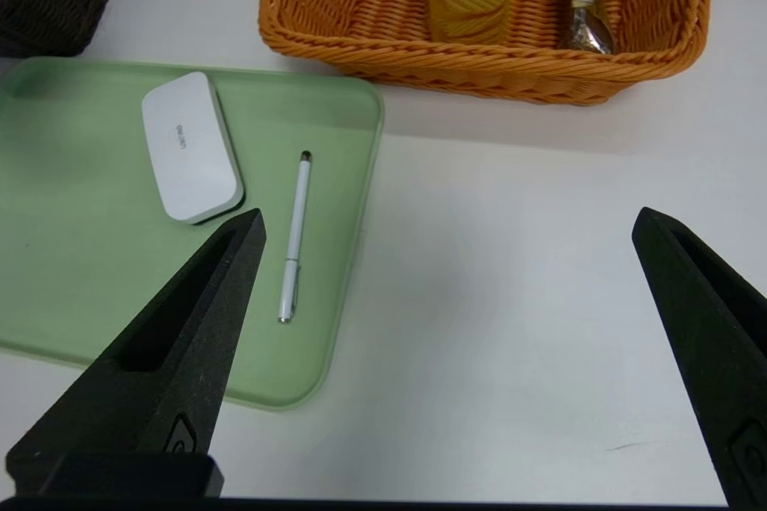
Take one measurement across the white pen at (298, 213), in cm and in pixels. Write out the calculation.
Physical size: about 13.7 cm
Edges: (285, 322), (307, 151)
Size in the image = sqrt((307 - 285)^2 + (322 - 151)^2) = 172 px
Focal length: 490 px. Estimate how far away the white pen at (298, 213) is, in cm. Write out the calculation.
Distance = focal length * physical size / size in the image = 490 * 13.7 / 172 = 39.0 cm
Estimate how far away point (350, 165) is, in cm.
38.8
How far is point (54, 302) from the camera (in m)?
0.390
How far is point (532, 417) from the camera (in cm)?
31.5
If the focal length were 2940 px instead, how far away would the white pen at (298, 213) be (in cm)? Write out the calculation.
Distance = focal length * physical size / size in the image = 2940 * 13.7 / 172 = 234.2 cm
